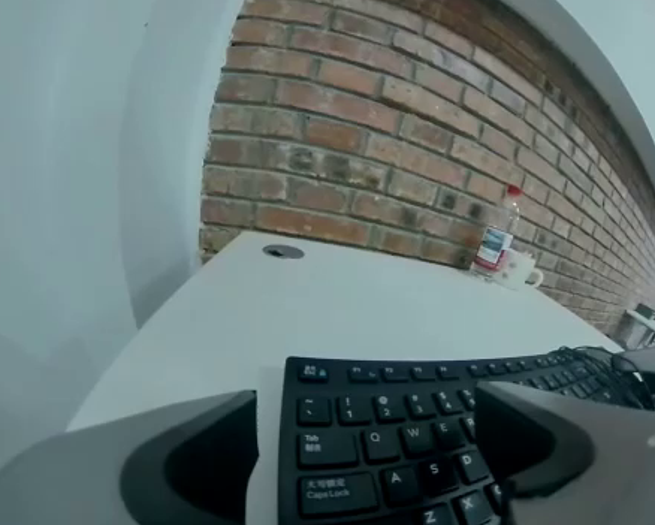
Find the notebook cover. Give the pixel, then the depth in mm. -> I don't see any notebook cover in this image.
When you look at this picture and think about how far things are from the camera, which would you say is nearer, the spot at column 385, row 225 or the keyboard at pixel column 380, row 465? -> The nearer one is the keyboard at pixel column 380, row 465.
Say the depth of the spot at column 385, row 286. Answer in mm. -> It's roughly 313 mm from the lens.
